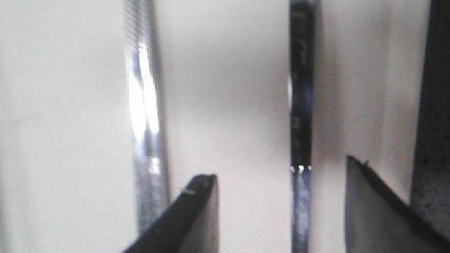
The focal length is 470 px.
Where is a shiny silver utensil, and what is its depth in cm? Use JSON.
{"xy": [141, 55], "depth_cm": 15.9}
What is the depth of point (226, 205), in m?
0.17
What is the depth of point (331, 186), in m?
0.16
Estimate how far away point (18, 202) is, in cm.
17.9
